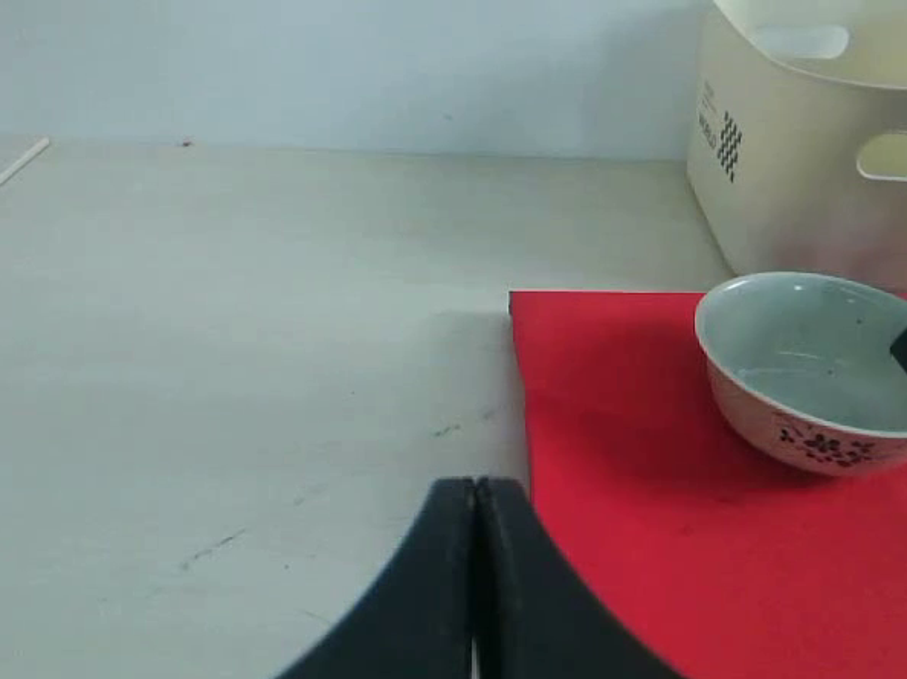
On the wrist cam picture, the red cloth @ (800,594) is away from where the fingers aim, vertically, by 0.130 m down.
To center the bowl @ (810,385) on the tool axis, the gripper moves 0.173 m right and 0.091 m down.
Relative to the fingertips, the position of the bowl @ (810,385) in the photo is higher.
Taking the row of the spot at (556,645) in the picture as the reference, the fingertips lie above it.
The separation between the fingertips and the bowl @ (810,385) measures 0.323 m.
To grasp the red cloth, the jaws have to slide right.
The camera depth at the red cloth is 0.300 m.
